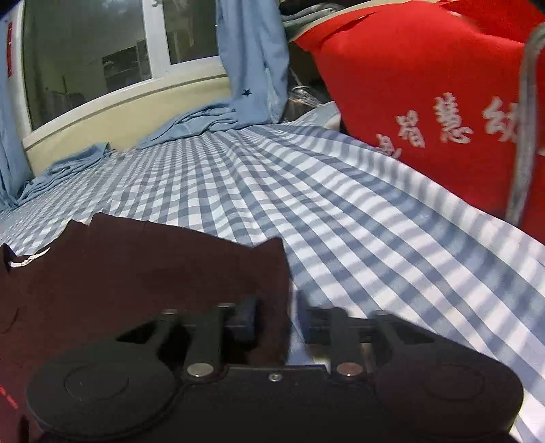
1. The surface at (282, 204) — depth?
about 30 cm
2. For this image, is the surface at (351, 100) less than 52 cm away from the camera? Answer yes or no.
yes
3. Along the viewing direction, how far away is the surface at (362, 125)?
about 34 cm
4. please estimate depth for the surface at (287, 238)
about 24 cm
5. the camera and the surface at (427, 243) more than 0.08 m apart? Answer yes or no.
yes
